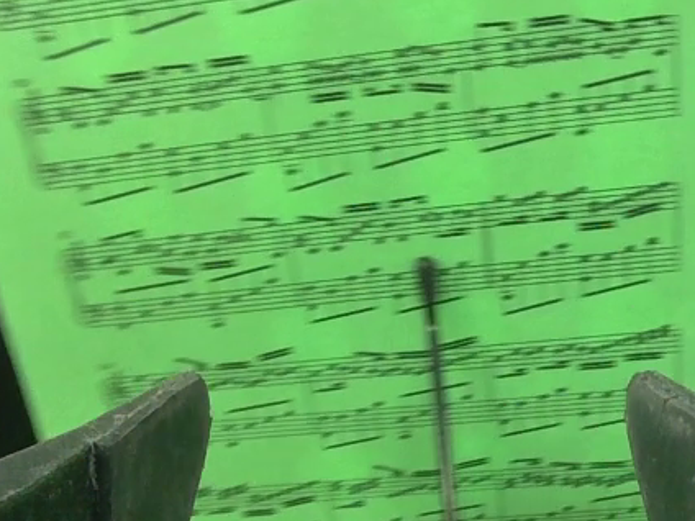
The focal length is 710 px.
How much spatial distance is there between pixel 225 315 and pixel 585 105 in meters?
0.117

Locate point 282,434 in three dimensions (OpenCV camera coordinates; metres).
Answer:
(-0.020, 0.054, 0.221)

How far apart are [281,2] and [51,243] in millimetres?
97

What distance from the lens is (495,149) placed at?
185mm

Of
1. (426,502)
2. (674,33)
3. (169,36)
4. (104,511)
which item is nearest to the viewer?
(104,511)

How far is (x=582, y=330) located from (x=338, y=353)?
0.071 meters

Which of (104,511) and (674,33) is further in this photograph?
(674,33)

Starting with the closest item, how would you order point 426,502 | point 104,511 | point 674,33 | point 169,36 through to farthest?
1. point 104,511
2. point 674,33
3. point 169,36
4. point 426,502

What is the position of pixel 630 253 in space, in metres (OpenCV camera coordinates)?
(0.076, -0.002, 0.185)

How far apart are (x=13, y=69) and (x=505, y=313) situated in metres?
0.145

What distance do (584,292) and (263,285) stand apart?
0.091 meters

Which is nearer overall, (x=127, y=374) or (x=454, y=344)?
(x=454, y=344)

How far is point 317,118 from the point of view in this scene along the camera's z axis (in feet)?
0.628

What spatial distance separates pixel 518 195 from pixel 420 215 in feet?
0.088

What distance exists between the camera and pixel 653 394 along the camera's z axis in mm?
127

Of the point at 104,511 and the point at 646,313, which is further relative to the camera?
the point at 646,313

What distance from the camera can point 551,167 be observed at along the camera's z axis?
0.602ft

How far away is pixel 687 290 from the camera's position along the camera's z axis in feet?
0.605

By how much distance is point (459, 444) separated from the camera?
8.21 inches

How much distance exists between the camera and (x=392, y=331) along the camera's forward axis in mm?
205

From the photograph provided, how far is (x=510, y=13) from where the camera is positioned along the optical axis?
0.573ft

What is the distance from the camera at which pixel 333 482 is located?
22.0 cm

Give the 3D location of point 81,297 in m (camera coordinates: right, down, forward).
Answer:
(-0.078, 0.011, 0.221)
